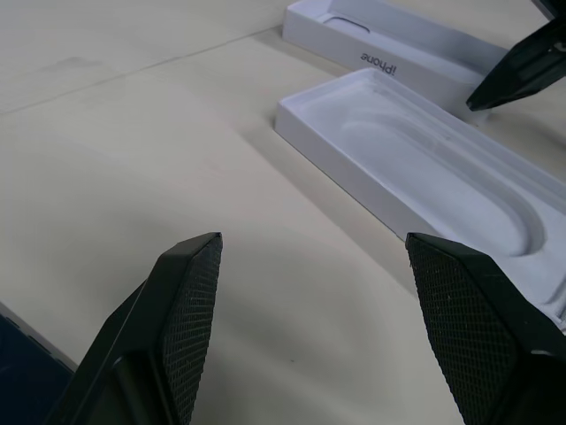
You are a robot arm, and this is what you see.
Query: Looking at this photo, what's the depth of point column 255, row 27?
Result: 313 mm.
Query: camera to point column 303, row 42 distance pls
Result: 297 mm.
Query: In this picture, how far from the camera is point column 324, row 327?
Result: 135 mm.
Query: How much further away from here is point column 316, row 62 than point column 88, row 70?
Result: 55 mm.
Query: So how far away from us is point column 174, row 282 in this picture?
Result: 70 mm.
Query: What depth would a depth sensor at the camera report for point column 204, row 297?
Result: 84 mm.
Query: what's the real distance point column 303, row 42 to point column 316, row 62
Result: 26 mm.
